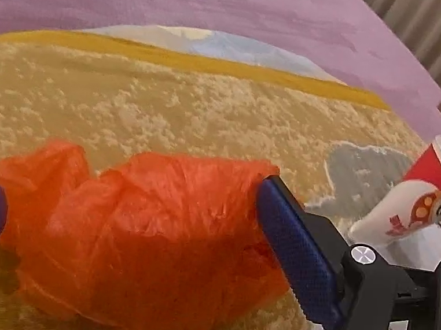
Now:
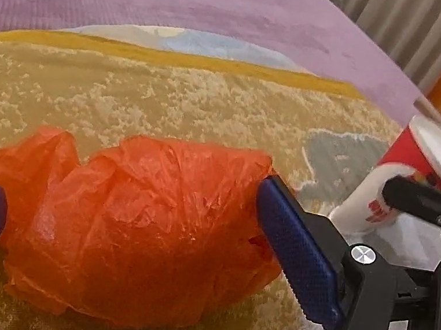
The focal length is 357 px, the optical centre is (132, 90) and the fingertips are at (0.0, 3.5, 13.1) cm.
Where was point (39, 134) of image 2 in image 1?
[51, 145]
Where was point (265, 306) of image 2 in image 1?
[275, 324]
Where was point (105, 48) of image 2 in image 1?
[130, 52]
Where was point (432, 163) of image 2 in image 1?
out of view
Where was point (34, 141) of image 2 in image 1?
[44, 152]
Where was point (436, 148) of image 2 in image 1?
out of view
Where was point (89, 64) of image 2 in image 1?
[114, 70]
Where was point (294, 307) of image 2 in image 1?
[302, 323]
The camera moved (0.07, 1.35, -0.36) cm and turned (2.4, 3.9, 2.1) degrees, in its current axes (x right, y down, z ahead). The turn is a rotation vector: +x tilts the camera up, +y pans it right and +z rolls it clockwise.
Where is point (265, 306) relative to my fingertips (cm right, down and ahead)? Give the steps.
Same point in image 1: (275, 324)
Lens distortion: too large to triangulate
Estimated depth ~ 13.9 cm
Right of the camera ~ 6.4 cm
Down from the camera ~ 10.4 cm
From the fingertips = (right, down, depth) - fingertips = (6.4, 10.4, 13.9) - (0.0, 3.5, 13.1) = (6.4, 6.9, 0.8) cm
Between the fingers? no
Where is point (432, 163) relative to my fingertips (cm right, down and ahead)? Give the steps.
Same point in image 1: out of view, so can't triangulate
Estimated depth ~ 13.8 cm
Right of the camera ~ 16.2 cm
Down from the camera ~ 4.0 cm
From the fingertips = (right, down, depth) - fingertips = (16.2, 4.0, 13.8) - (0.0, 3.5, 13.1) = (16.2, 0.5, 0.7) cm
Between the fingers? no
